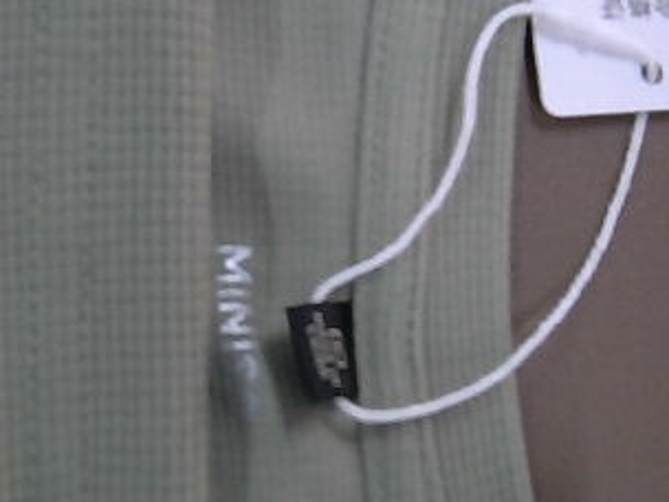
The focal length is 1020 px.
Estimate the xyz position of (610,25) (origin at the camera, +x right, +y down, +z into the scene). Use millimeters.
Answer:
(44, -36, 166)

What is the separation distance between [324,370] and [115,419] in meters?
0.03

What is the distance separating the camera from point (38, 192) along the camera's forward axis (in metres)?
0.14

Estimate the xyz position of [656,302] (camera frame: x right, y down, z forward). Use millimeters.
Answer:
(52, 8, 167)

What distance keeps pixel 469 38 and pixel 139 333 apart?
68 mm

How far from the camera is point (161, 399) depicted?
13.9cm

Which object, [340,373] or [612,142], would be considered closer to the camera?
[340,373]

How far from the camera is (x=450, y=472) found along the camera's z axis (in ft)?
0.50

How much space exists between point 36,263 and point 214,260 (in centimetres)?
2.5

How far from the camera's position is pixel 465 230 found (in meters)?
0.16

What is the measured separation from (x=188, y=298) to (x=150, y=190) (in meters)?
0.02

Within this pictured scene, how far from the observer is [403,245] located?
0.15 meters

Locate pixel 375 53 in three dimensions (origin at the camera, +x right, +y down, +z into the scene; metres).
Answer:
(0.006, -0.029, 0.152)

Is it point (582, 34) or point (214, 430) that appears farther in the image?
point (582, 34)

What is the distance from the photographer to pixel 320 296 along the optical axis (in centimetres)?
14.8

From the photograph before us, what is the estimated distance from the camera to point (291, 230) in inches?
5.79

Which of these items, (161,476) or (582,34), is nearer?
(161,476)

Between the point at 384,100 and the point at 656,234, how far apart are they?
0.05 metres

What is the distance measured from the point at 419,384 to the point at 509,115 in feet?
0.14

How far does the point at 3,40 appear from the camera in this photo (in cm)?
13.7

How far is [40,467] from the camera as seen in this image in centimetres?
13.5
